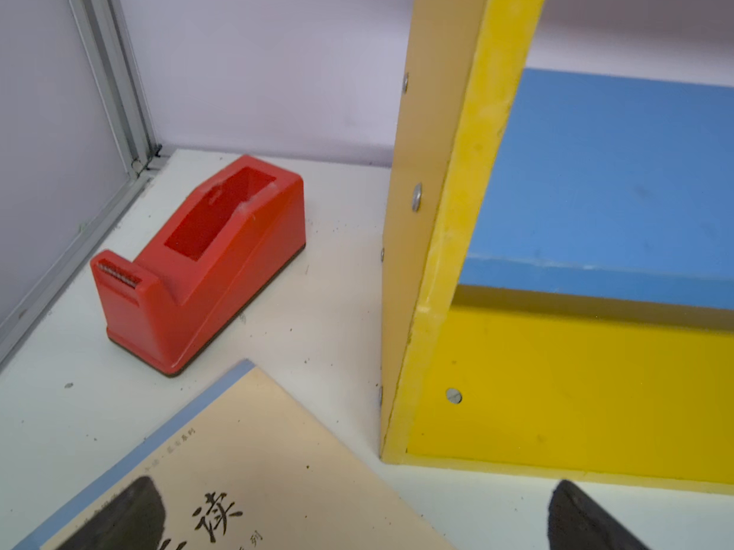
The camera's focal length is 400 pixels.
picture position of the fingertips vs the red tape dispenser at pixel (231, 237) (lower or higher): lower
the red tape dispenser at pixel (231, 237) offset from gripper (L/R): 0.080 meters left
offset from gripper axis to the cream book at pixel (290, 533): 0.032 meters left, then 0.111 meters down
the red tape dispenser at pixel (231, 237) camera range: 0.257 meters
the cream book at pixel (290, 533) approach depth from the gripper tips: 0.059 meters
